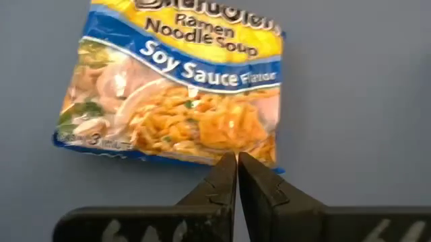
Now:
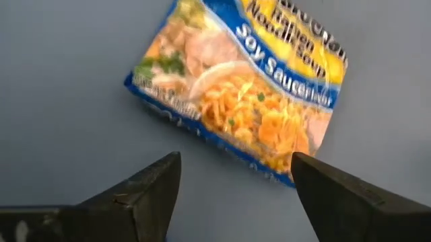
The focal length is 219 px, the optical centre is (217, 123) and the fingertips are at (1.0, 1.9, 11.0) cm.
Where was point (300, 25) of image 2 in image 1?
[211, 18]
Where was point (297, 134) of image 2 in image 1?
[245, 123]
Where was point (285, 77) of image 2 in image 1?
[210, 75]
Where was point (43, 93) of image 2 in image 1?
out of view
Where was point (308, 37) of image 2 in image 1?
[224, 25]
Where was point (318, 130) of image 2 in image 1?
[270, 106]
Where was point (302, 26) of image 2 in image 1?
[213, 18]
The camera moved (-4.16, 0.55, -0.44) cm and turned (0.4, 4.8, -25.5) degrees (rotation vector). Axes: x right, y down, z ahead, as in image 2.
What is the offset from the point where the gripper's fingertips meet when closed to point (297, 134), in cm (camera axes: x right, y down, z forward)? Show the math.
Match in image 1: (245, 123)
Lens distortion: small
Corrected for the turn = (245, 123) rotated by (-0.4, -4.8, 25.5) degrees = (224, 132)
Parallax in x = 224 − 297 = -73 px
Pixels from centre = 224 − 217 = 7 px
Depth = (focal length × move right − pixels from centre × move ahead) ÷ parallax = (219 × (-4.16) − 7 × (-0.44)) ÷ (-73) = (-911.04 − (-3.08)) ÷ (-73) = -907.96 ÷ (-73) = 12.4 cm
Right of the camera = (x − centre x) × depth ÷ focal length = (297 − 217) × 12.4 ÷ 219 = 4.5 cm
Down from the camera = (y − centre y) × depth ÷ focal length = (134 − 123) × 12.4 ÷ 219 = 0.6 cm
Offset = (right, down, depth) − fingertips = (4.5, 0.6, 12.4) − (1.0, 1.9, 11.0) = (3.5, -1.3, 1.4) cm
Between the fingers? no
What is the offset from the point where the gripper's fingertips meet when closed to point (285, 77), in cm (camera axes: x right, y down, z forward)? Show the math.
Match in image 1: (210, 75)
Lens distortion: small
Corrected for the turn = (210, 75) rotated by (-0.4, -4.8, 25.5) degrees = (213, 74)
Parallax in x = 213 − 285 = -72 px
Pixels from centre = 213 − 217 = -4 px
Depth = (focal length × move right − pixels from centre × move ahead) ÷ parallax = (219 × (-4.16) − (-4) × (-0.44)) ÷ (-72) = (-911.04 − 1.76) ÷ (-72) = -912.8 ÷ (-72) = 12.7 cm
Right of the camera = (x − centre x) × depth ÷ focal length = (285 − 217) × 12.7 ÷ 219 = 3.9 cm
Down from the camera = (y − centre y) × depth ÷ focal length = (77 − 123) × 12.7 ÷ 219 = -2.7 cm
Offset = (right, down, depth) − fingertips = (3.9, -2.7, 12.7) − (1.0, 1.9, 11.0) = (2.9, -4.6, 1.7) cm
Between the fingers? no
